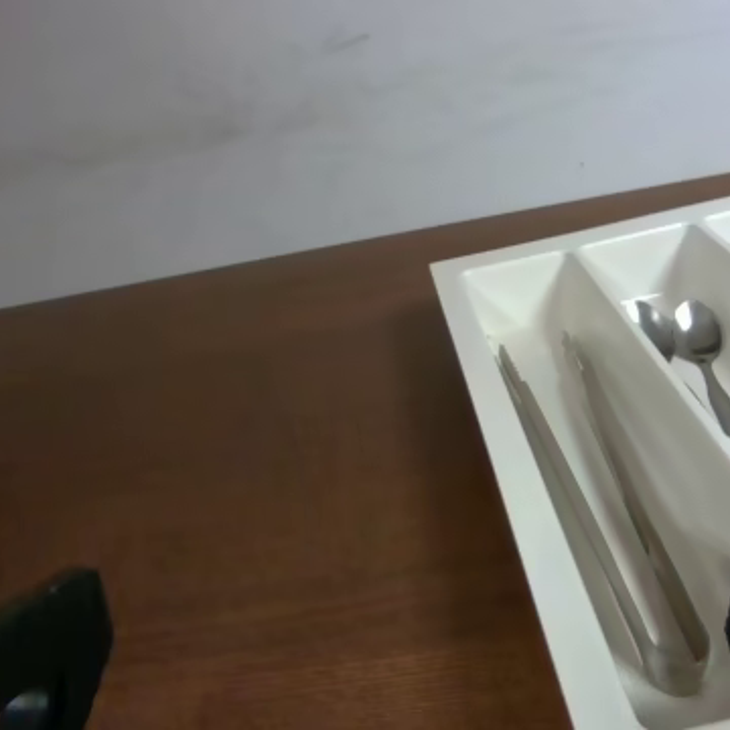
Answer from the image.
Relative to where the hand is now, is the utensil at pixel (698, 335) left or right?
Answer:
right
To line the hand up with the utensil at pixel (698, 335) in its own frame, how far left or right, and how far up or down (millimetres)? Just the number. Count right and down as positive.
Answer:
(168, 88)
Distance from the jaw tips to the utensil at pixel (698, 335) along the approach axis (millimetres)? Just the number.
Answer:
300
